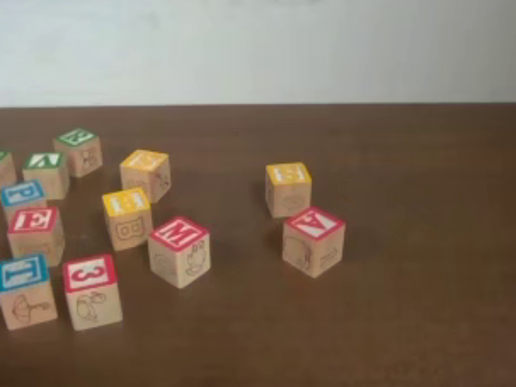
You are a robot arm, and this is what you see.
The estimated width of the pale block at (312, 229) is 4.1cm.
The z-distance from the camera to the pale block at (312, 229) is 36.5cm.
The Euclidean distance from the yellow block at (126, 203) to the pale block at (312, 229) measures 13.3cm.
